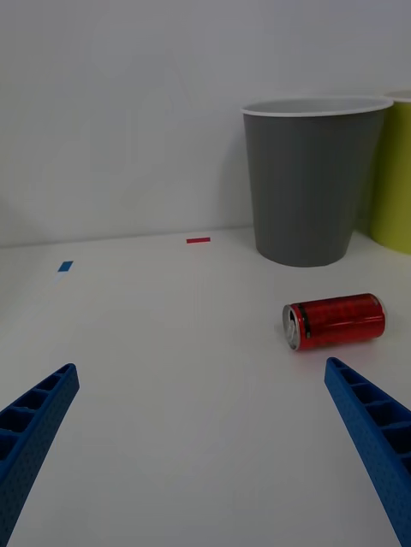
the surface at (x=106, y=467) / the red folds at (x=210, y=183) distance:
Can't see any red folds
the small red can vs the surface at (x=231, y=71) closest:
The small red can
3D distance between the surface at (x=338, y=129) and the gray bin at (x=309, y=179):
6.8 cm
